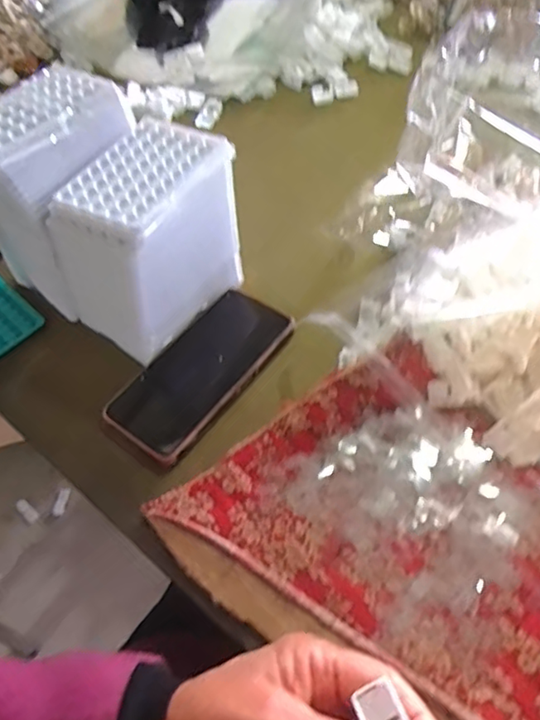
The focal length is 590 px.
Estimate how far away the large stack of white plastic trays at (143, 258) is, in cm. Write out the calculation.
Edges: (71, 293), (234, 151)
True span ≈ 18.2 cm
Span in the image = √((234 − 71)² + (293 − 151)²) = 216 px
Distance from the camera = focal length × true span / span in the image = 590 × 18.2 / 216 = 49.7 cm
